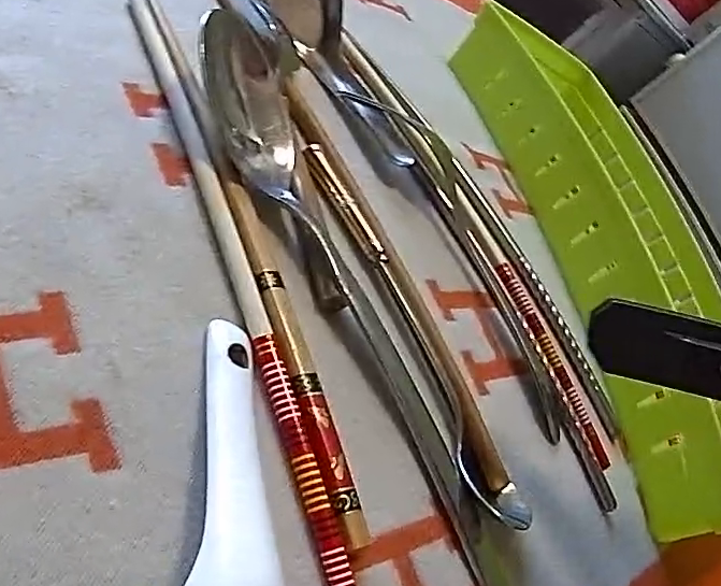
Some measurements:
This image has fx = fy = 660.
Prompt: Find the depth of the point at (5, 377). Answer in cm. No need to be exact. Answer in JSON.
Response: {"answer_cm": 12}

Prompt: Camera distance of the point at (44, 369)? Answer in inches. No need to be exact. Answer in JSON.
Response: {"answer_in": 5}

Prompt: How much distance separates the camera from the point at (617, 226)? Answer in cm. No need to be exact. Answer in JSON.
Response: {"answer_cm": 29}

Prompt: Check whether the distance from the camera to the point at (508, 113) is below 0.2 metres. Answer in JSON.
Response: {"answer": false}

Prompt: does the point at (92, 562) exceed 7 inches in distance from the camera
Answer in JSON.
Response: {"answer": false}

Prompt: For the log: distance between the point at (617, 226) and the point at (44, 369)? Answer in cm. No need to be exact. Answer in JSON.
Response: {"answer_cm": 25}

